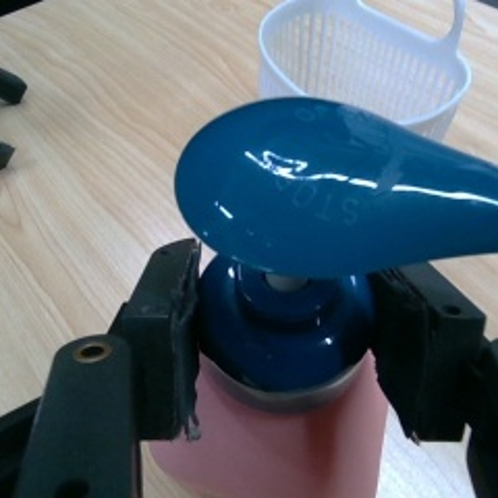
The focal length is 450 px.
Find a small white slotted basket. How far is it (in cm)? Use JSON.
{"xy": [345, 57], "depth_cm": 32.3}
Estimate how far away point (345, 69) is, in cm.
32.8
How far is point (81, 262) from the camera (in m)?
0.298
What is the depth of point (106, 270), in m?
0.293
